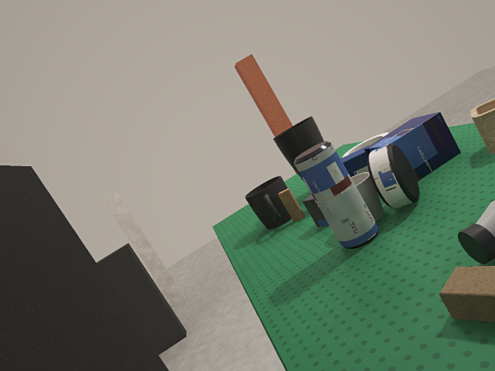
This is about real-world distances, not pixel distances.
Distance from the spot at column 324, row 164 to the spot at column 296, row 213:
28.5 cm
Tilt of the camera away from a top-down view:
83 degrees
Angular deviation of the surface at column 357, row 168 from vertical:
0 degrees
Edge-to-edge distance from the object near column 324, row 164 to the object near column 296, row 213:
20.8 cm
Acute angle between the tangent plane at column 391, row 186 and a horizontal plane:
89 degrees
